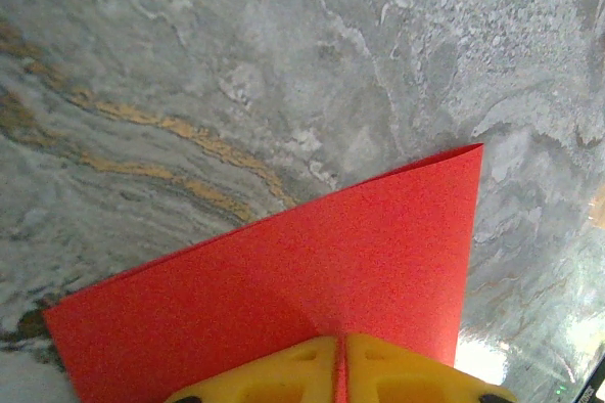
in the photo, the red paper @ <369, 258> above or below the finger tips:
above
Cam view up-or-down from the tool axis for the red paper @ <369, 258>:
up
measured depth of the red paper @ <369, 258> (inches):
4
